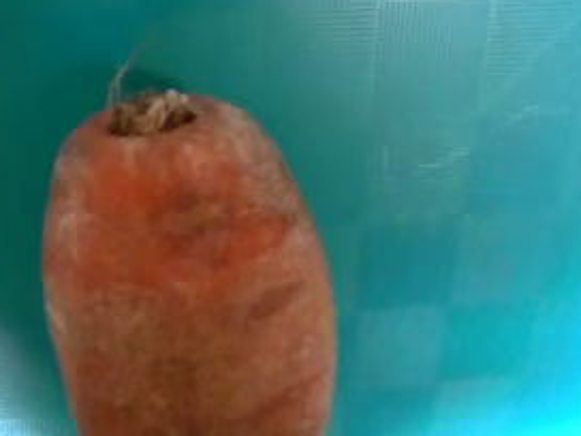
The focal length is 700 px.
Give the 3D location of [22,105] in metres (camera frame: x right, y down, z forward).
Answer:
(-0.029, -0.012, 0.073)

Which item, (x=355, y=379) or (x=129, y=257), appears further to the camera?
(x=355, y=379)

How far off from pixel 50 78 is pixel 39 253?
0.068 ft

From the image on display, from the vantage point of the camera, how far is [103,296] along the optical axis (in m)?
0.063

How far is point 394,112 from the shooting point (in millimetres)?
82

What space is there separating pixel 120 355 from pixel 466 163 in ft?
0.156

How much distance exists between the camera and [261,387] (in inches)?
2.63

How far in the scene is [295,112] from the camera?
8.0 cm

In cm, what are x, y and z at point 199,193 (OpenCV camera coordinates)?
(-0.8, -0.2, 6.3)

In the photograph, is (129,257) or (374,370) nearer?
(129,257)

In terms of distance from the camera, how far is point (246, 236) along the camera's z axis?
0.211 feet

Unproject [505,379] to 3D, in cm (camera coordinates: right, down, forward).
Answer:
(3.1, 2.3, 10.2)

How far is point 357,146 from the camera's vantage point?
8.3 centimetres

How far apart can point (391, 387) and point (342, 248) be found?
24mm

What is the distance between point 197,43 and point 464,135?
0.109ft

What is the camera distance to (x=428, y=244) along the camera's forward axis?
9.0 centimetres

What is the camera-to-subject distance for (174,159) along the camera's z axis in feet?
0.208

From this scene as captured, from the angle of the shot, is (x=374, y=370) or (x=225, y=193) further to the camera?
(x=374, y=370)

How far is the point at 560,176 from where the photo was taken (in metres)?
0.090

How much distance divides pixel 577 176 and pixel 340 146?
0.031 meters

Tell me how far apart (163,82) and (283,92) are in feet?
0.044
